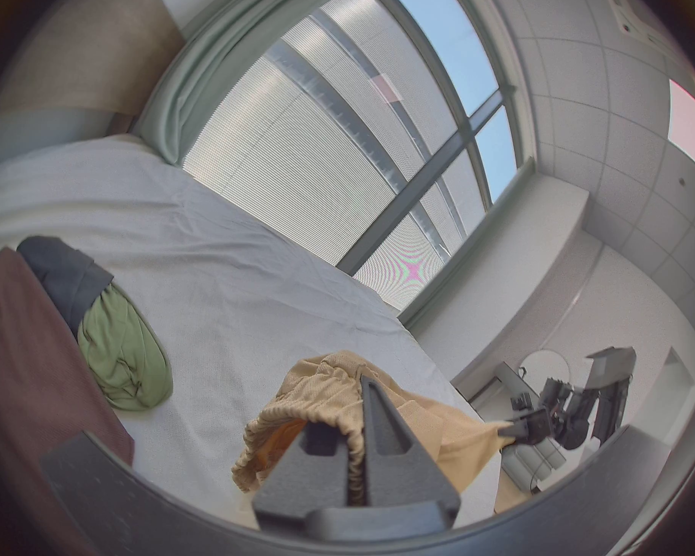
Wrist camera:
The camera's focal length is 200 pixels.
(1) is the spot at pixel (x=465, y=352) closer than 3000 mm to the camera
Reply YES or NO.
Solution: YES
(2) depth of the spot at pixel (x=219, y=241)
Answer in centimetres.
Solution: Roughly 50.3 cm from the viewpoint.
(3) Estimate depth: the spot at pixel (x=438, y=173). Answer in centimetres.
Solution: The depth is 135.6 cm.
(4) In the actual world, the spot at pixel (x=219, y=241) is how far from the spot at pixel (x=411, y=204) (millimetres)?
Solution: Somewhere around 1330 mm.
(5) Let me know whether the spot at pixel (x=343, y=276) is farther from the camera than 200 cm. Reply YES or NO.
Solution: NO
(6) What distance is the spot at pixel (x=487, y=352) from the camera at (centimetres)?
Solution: Roughly 183.9 cm from the viewpoint.
